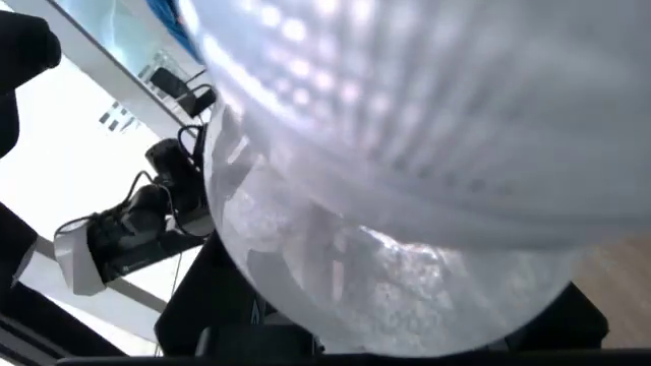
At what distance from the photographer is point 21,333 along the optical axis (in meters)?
0.23

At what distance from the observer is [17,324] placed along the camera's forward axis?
0.741 ft

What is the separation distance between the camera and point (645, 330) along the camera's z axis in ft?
1.21

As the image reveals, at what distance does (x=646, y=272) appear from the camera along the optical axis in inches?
15.73

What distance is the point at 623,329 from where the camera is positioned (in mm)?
379

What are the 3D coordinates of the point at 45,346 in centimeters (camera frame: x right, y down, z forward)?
(-20.5, 12.1, 24.2)

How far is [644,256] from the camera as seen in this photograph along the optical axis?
1.345 feet

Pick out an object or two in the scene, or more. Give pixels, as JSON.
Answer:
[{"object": "bottle", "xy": [408, 153]}]

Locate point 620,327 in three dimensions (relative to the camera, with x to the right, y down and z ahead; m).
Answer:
(0.344, 0.170, 0.381)

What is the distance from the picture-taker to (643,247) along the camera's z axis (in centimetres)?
41.5

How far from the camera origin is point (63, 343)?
0.822 feet
